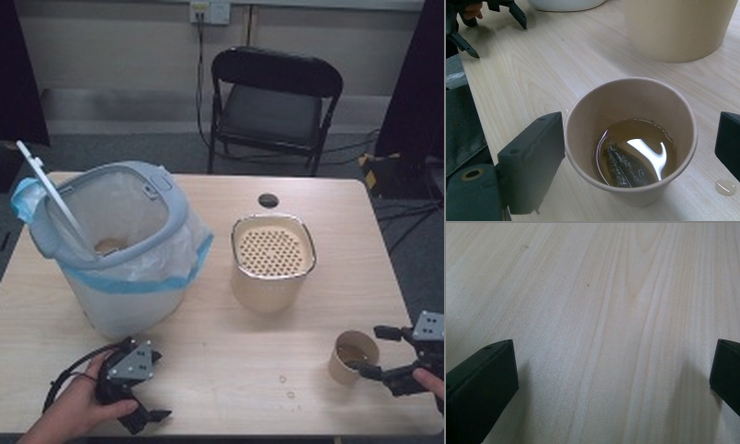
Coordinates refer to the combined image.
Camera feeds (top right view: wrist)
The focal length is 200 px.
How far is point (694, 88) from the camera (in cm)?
22.7
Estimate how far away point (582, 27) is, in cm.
33.9
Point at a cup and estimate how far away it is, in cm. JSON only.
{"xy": [630, 138], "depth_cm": 14.9}
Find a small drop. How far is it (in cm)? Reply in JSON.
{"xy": [724, 187], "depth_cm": 16.0}
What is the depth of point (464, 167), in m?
0.354
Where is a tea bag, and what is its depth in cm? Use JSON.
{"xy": [625, 163], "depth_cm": 13.8}
